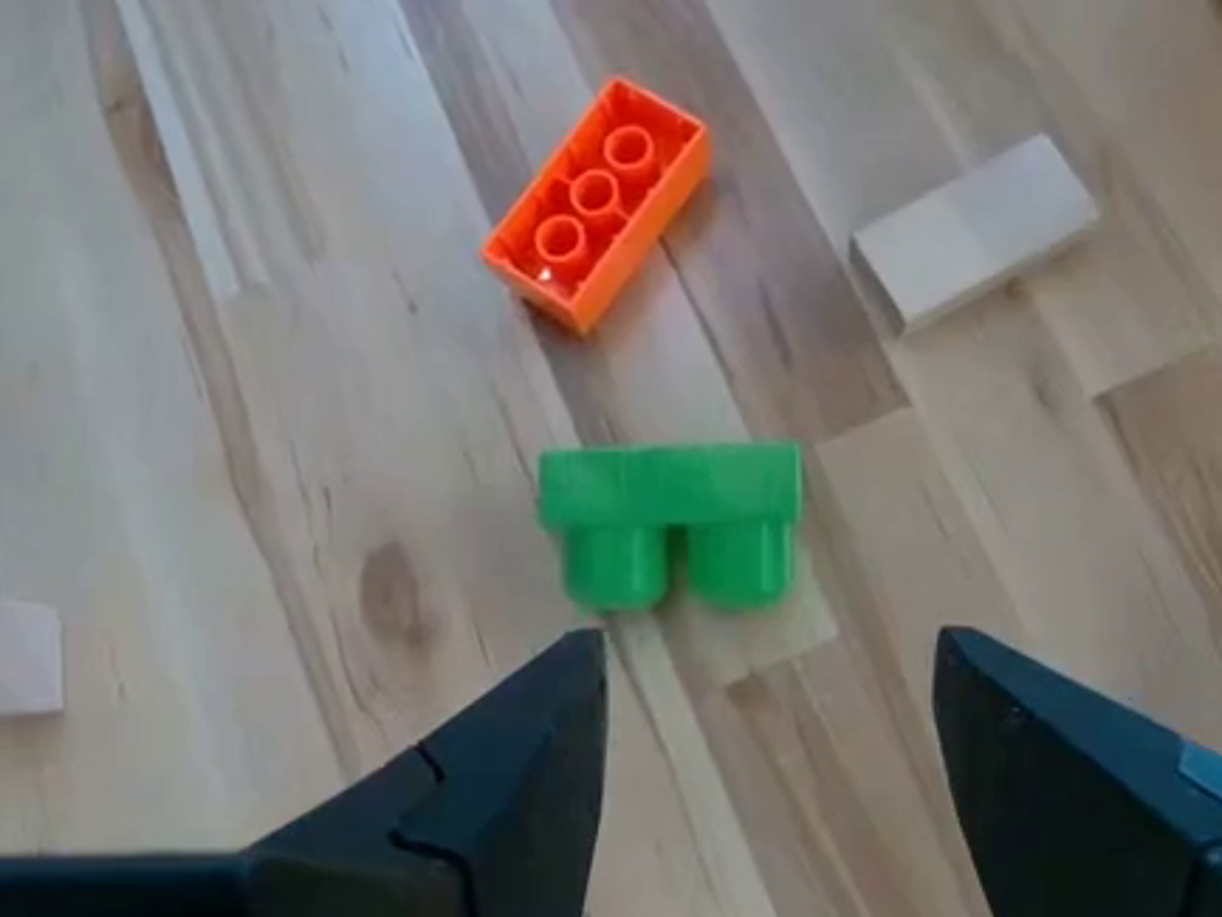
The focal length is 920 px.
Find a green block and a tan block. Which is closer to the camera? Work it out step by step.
Green block: at (673, 523), depth ≈ 21.9 cm
Tan block: at (975, 229), depth ≈ 24.5 cm
Depths: 21.9 < 24.5
Closer to the camera: green block
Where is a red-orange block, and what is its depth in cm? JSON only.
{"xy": [596, 201], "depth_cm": 25.8}
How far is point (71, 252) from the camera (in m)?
0.287
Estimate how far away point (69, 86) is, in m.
0.300
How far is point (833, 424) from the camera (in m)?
0.254
